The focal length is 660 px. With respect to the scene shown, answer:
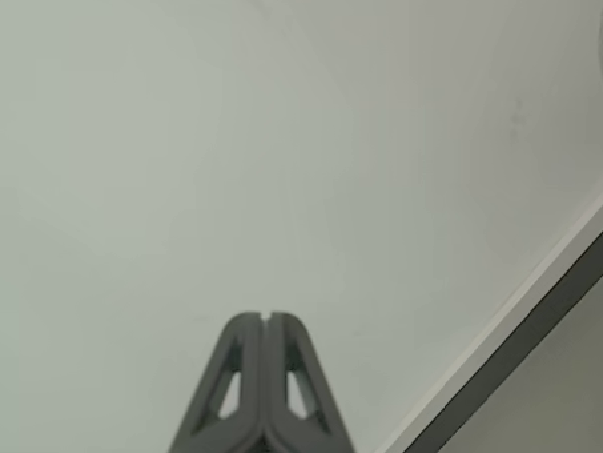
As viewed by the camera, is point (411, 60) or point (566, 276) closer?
point (411, 60)

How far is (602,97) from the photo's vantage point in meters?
0.66

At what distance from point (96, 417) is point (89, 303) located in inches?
6.59

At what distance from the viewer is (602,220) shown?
705 millimetres

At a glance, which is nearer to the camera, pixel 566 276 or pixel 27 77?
pixel 27 77

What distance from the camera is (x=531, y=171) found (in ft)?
2.25

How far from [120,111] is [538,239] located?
45.6cm

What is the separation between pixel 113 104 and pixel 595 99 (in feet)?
1.52

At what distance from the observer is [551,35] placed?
0.63 m

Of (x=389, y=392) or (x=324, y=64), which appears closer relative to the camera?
(x=324, y=64)

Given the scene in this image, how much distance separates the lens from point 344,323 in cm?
74.7

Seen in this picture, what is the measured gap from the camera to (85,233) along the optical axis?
0.67m

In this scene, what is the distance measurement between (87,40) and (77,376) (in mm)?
383

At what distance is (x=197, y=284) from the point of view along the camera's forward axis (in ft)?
2.33

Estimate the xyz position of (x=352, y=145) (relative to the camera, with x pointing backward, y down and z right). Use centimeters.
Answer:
(-65.6, -7.9, 4.8)

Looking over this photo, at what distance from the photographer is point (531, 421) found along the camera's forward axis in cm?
73.8

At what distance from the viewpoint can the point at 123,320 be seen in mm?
720

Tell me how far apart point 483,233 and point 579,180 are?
0.11 meters

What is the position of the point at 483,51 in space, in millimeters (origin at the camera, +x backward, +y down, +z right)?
(-629, -161, 168)

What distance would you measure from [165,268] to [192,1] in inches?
10.59

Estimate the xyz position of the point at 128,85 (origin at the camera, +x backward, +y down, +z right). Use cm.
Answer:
(-61.2, -12.9, -16.1)
